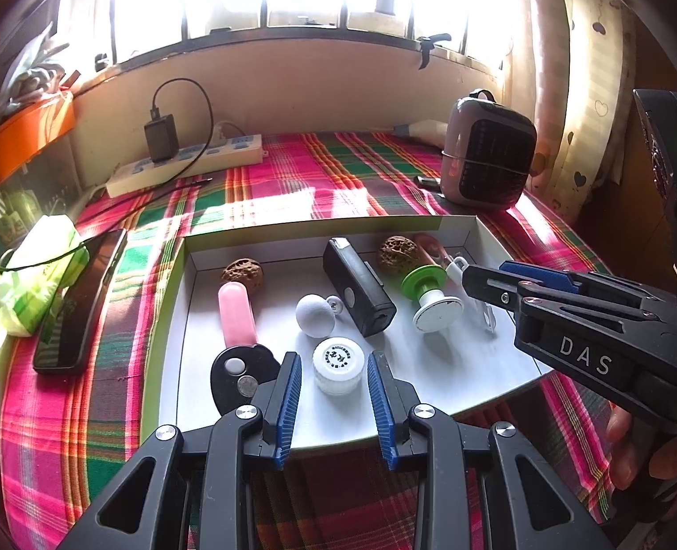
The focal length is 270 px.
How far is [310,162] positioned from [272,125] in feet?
0.53

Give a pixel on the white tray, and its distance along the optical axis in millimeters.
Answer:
(445, 379), 146 millimeters

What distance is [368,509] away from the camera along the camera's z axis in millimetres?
95

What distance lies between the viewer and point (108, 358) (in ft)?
0.44

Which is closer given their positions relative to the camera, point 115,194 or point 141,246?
point 141,246

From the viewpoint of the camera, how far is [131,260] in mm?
202

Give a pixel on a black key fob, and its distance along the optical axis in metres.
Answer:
(239, 379), 0.113 metres

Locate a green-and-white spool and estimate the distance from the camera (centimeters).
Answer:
(429, 299), 15.6 centimeters

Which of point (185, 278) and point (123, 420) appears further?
point (185, 278)

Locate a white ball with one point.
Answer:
[315, 315]

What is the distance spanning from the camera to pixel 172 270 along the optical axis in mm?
147

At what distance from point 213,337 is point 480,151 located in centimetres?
30.0

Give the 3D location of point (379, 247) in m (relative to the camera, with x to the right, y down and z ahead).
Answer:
(0.030, -0.020, 0.196)

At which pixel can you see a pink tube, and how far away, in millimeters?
(237, 315), 142 millimeters

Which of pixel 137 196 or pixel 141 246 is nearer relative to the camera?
pixel 141 246

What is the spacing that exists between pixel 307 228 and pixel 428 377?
12.9cm

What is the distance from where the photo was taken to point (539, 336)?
70mm

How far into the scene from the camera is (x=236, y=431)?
0.07 meters

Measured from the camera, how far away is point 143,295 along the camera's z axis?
0.580 feet

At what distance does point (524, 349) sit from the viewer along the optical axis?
7.2 centimetres

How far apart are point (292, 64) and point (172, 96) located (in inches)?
8.44

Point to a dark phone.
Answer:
(82, 299)

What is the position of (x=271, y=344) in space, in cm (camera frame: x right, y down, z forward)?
(-4.0, 4.2, 15.7)
